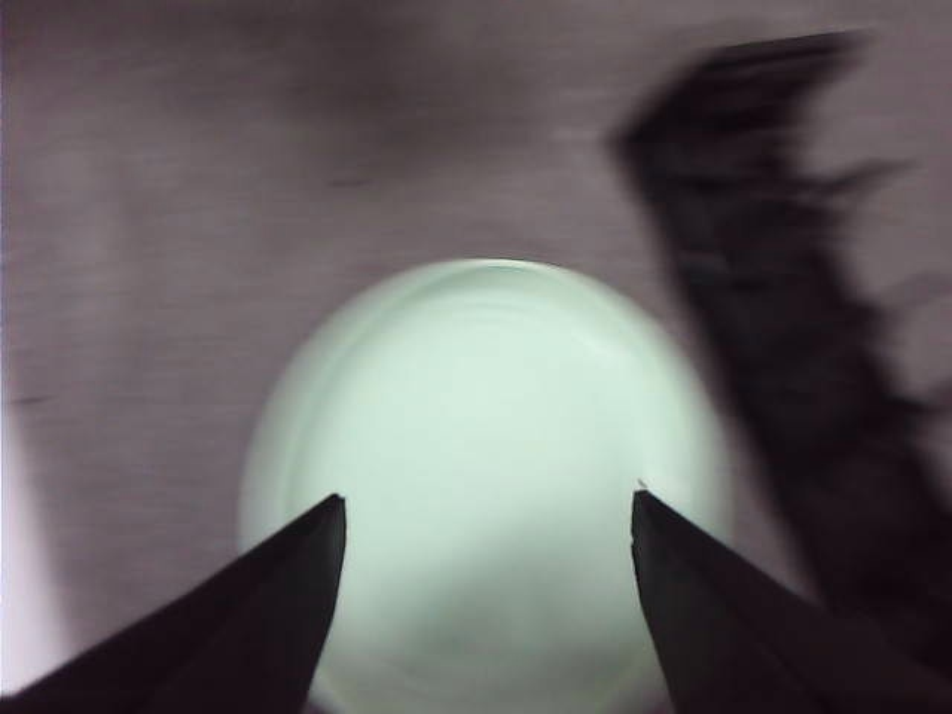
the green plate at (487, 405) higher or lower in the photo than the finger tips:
higher
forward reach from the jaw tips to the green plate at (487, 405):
17.8 centimeters
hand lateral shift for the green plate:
0.1 centimeters left
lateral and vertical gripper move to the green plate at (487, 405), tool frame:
0.1 centimeters left and 6.3 centimeters down
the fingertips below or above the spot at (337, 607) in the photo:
above
